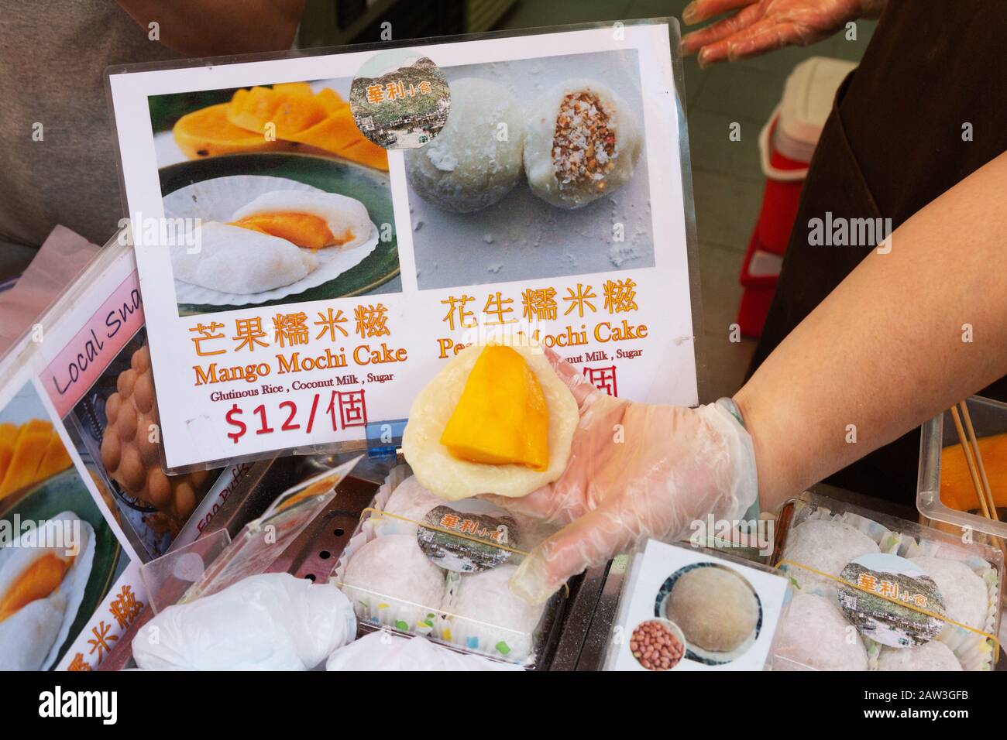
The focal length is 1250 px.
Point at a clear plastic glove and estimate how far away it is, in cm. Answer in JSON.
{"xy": [633, 481], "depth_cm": 71.9}
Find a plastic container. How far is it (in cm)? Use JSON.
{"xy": [446, 574], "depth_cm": 72.5}
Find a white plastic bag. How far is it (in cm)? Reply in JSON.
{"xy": [250, 627], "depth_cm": 66.3}
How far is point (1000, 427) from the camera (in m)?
0.803
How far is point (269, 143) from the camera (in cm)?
73.0
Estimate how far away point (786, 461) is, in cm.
72.0
